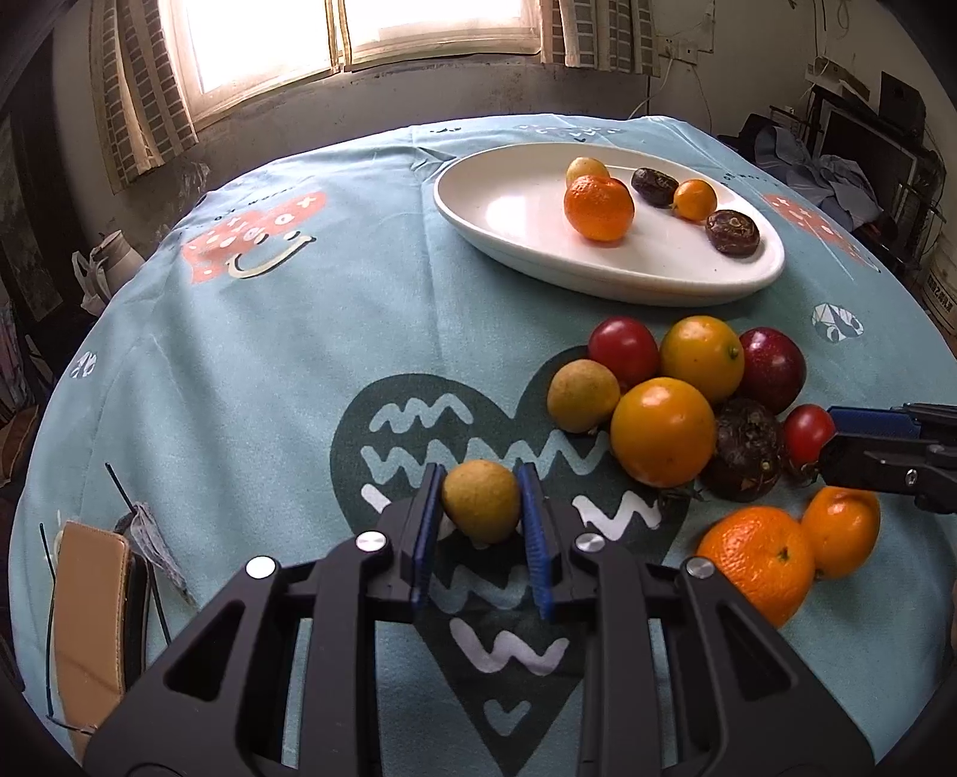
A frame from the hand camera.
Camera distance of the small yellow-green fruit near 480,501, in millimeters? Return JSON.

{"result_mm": 102}

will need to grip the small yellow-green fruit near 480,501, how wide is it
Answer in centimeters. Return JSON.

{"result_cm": 2.3}

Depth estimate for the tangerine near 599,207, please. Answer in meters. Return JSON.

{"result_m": 0.195}

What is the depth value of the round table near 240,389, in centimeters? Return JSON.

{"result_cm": 15.6}

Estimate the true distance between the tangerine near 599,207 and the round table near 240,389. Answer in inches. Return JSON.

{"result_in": 8.8}

